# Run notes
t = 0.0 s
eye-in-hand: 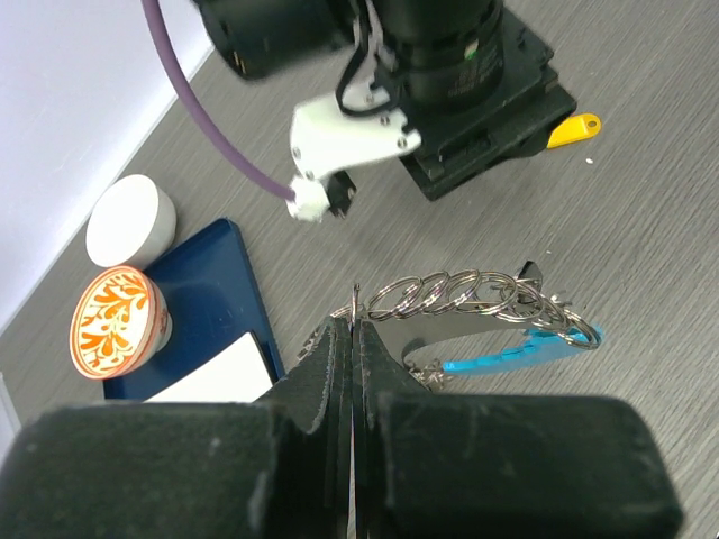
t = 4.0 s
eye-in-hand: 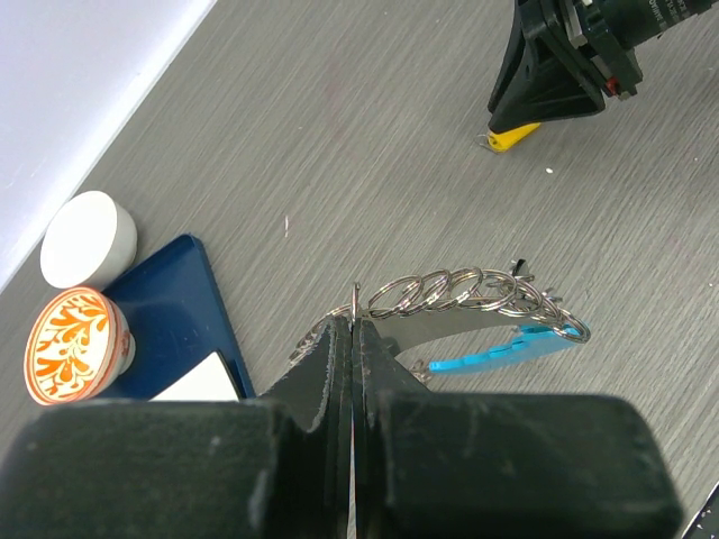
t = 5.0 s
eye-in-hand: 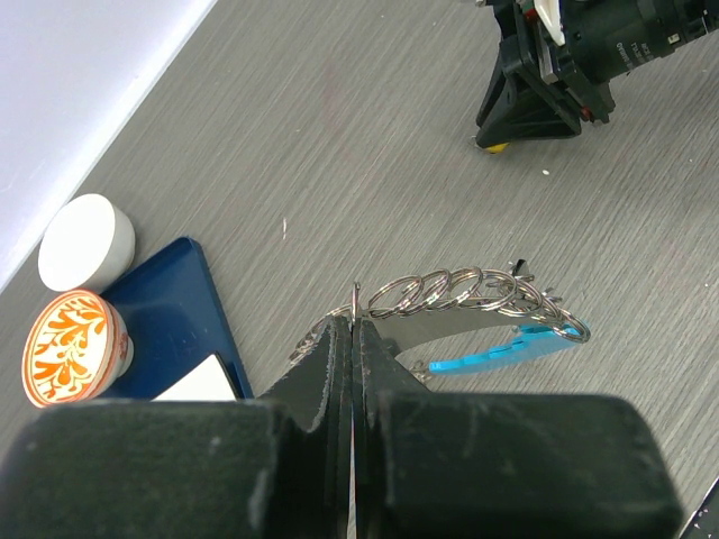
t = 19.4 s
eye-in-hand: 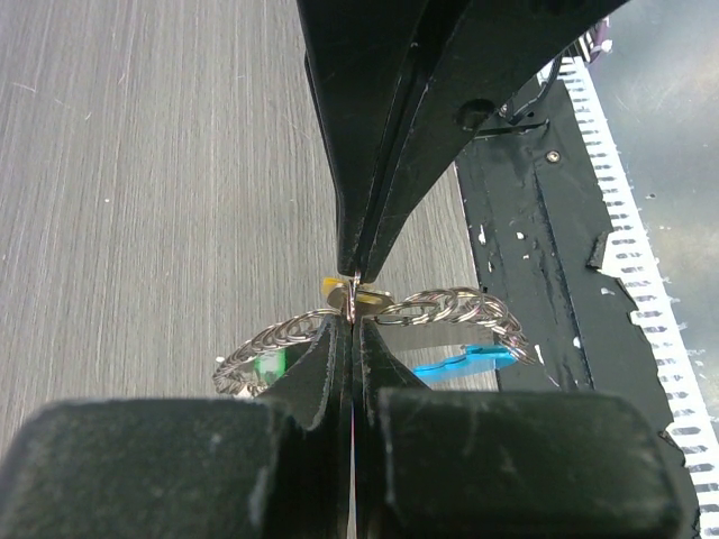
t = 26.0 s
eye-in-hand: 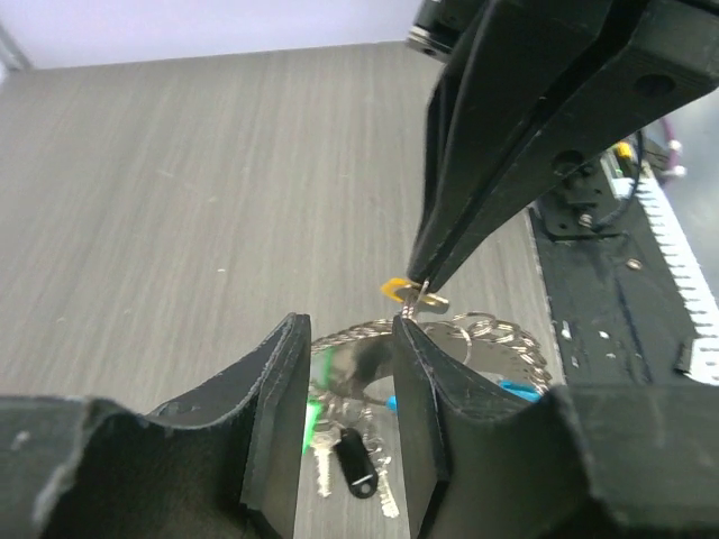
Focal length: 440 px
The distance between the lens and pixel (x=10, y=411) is 1.3in.
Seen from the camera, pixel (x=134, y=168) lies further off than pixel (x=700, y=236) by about 4.8in.
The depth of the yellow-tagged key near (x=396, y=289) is 7.6in.
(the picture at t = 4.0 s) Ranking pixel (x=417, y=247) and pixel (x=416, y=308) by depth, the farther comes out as pixel (x=417, y=247).
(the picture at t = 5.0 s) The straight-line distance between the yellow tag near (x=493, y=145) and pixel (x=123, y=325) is 14.8in.
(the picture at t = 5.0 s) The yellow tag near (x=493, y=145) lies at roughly 13.9in from the camera.
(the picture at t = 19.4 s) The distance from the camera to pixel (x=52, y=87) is 16.1in.
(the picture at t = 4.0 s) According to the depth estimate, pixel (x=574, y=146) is 13.6in from the camera.
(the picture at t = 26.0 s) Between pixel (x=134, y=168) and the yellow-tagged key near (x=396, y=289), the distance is 17.2in.
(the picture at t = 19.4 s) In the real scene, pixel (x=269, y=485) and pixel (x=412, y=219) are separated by 12.5in, point to point.
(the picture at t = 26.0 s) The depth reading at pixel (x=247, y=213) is 17.7in.
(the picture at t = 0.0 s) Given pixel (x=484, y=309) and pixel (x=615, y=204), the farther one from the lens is pixel (x=615, y=204).
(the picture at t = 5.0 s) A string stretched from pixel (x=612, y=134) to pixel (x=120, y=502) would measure 15.5in.
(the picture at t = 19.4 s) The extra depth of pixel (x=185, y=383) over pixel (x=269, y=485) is 10.8in.
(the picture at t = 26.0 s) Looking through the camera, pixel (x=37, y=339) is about 15.4in away.
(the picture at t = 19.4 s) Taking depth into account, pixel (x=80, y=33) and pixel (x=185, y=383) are 14.6in apart.
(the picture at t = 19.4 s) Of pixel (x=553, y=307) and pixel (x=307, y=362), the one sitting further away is pixel (x=553, y=307).
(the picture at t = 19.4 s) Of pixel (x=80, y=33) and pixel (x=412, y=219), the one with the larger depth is pixel (x=80, y=33).
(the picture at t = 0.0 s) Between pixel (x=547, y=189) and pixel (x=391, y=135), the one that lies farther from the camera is pixel (x=547, y=189).
